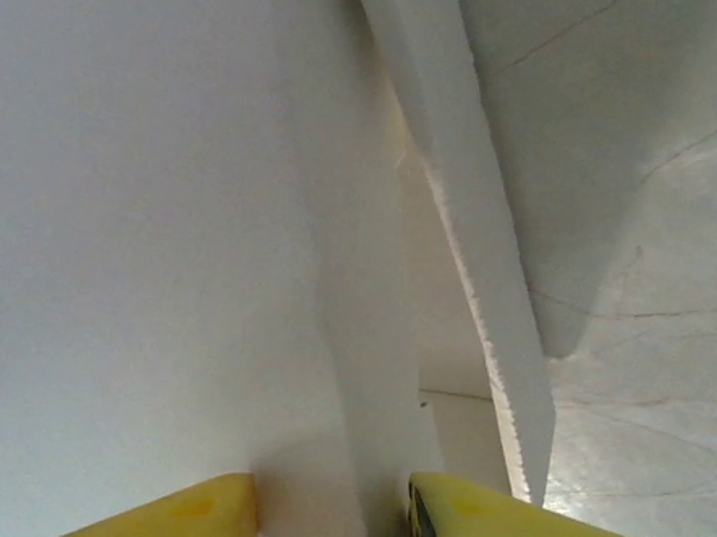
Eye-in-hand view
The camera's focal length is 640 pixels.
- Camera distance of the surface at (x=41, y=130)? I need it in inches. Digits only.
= 4.0
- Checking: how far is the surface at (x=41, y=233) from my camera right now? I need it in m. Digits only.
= 0.106
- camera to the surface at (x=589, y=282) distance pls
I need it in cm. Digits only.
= 12.3
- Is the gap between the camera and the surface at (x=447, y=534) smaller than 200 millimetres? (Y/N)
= Y
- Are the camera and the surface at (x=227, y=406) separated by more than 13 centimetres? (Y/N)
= N
